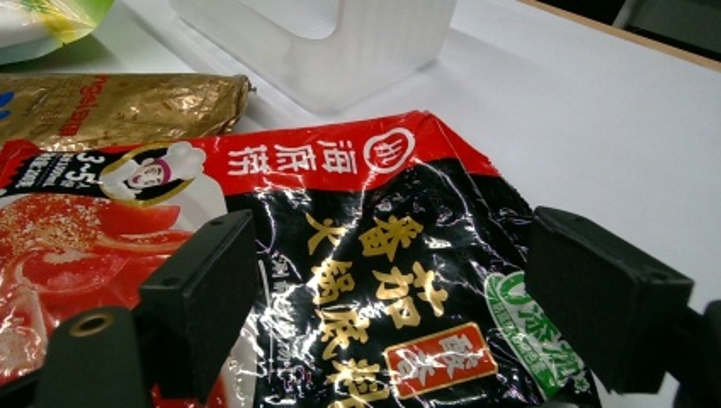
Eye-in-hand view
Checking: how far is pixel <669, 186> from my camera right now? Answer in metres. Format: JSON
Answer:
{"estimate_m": 0.212}
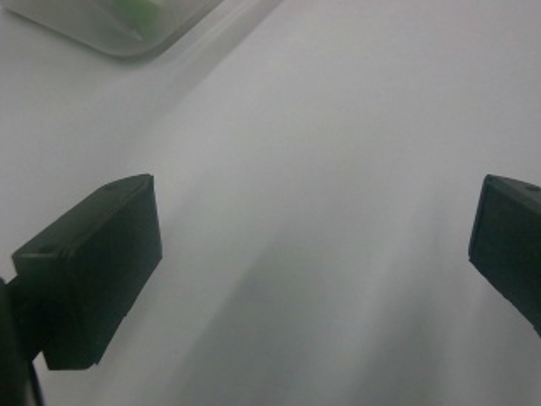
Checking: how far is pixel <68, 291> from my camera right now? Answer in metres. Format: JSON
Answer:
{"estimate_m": 0.065}
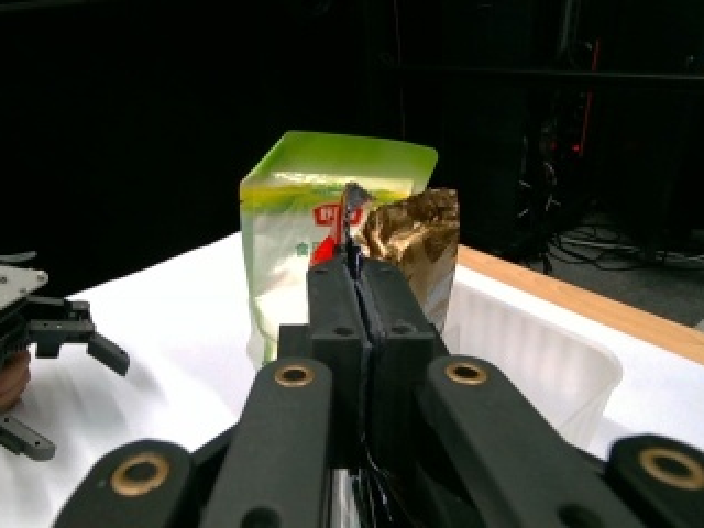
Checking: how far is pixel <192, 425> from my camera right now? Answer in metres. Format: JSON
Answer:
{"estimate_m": 0.377}
